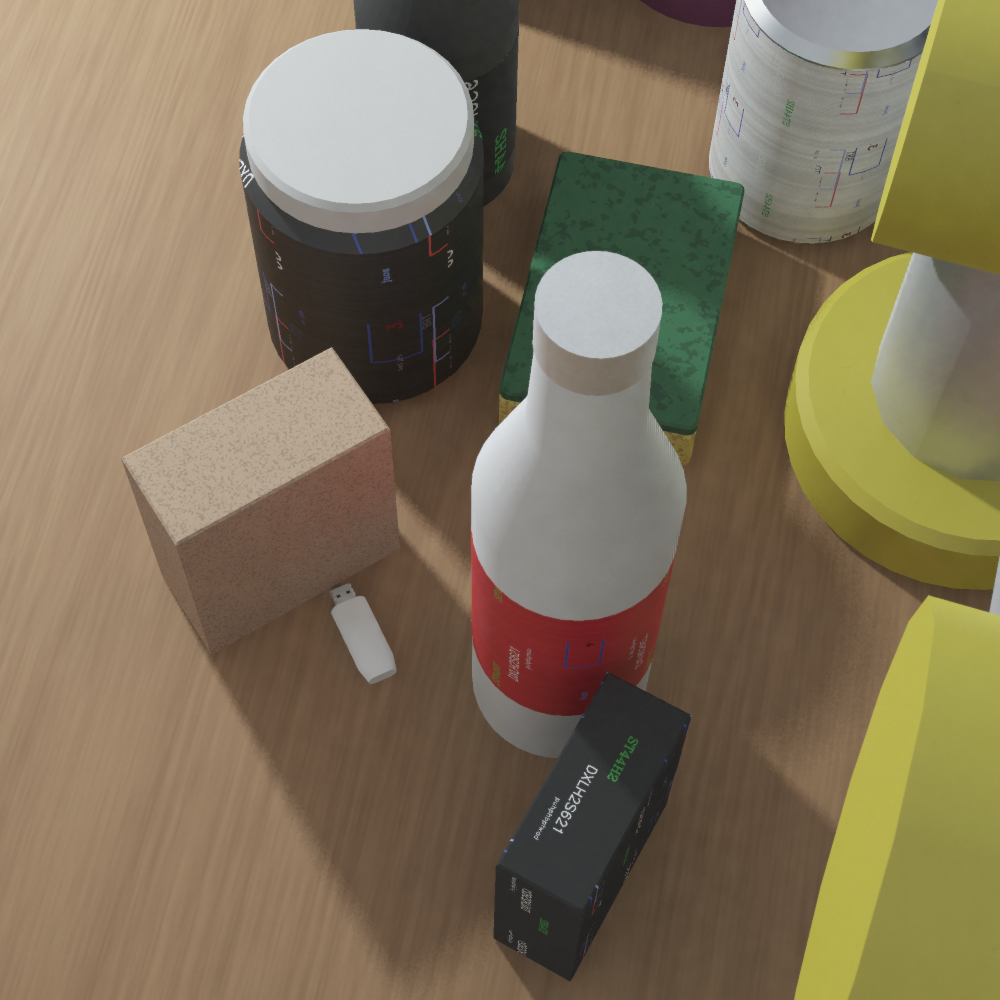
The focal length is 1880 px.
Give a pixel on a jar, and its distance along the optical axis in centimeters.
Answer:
(367, 208), 58.8 centimeters

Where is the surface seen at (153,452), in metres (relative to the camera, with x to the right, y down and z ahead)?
(-0.108, -0.015, 0.585)

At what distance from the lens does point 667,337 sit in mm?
675

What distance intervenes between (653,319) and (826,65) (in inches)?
9.23

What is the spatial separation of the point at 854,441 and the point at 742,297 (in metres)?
0.094

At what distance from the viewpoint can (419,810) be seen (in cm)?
62.3

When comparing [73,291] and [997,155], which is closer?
[997,155]

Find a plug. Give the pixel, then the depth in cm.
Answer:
(362, 634), 64.4 cm

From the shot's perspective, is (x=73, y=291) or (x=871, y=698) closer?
(x=871, y=698)

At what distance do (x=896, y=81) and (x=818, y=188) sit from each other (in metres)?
0.059

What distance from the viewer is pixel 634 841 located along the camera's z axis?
0.571 meters

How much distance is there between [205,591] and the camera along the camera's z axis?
60.6 centimetres

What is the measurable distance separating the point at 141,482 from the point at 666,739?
17.9 centimetres

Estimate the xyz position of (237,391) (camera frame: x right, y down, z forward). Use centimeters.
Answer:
(-9.7, -4.0, 69.6)

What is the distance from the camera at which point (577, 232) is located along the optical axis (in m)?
0.695

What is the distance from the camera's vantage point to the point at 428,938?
23.75 inches

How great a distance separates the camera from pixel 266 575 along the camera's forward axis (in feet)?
2.041

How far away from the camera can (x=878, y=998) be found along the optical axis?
0.277 metres

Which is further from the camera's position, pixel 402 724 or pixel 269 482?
pixel 402 724
